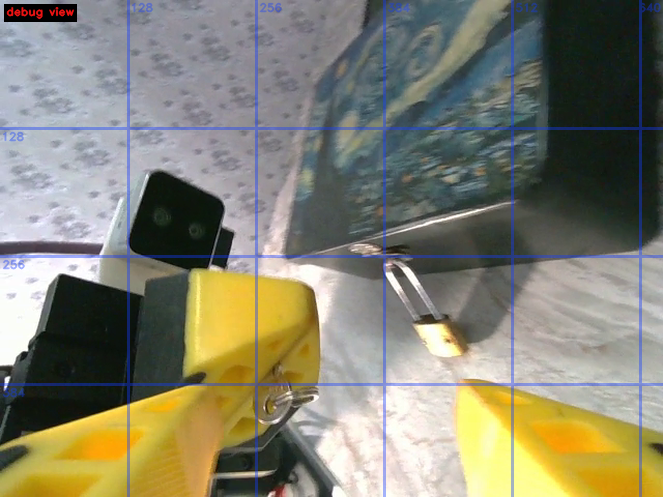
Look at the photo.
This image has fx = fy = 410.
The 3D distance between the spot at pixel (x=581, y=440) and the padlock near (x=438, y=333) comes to 7 inches.
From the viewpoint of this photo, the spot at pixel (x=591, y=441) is 3 inches away.
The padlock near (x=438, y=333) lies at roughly 10 inches from the camera.
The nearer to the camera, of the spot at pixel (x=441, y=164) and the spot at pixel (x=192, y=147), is the spot at pixel (x=441, y=164).
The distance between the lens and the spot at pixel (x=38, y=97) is 23 inches.
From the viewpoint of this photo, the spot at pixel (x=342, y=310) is 16 inches away.
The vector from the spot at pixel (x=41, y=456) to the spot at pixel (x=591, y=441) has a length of 4 inches.
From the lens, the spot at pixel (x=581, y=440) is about 3 inches away.
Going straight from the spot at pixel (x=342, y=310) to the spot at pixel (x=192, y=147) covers 17 inches.
